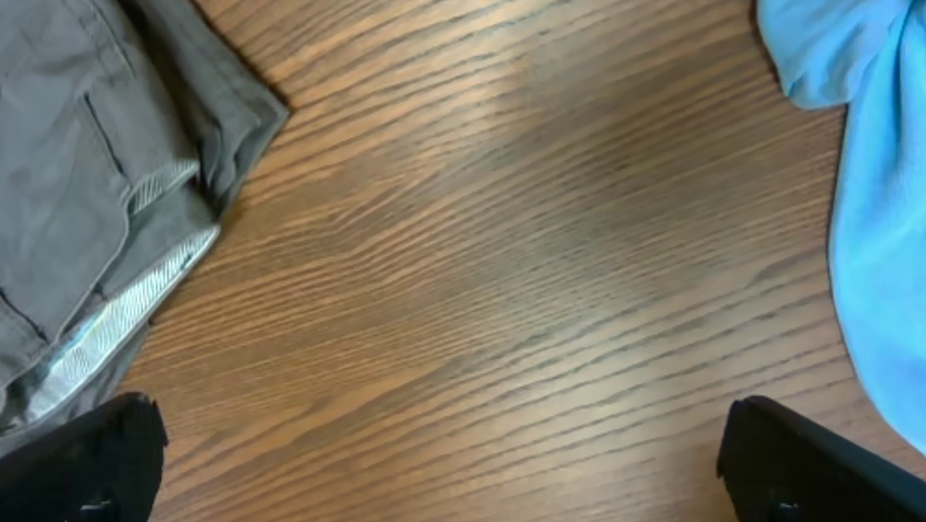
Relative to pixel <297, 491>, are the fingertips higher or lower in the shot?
higher

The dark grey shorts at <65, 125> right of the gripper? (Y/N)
N

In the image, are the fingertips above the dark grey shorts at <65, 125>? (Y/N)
N

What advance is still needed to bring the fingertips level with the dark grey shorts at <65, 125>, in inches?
about 9 in

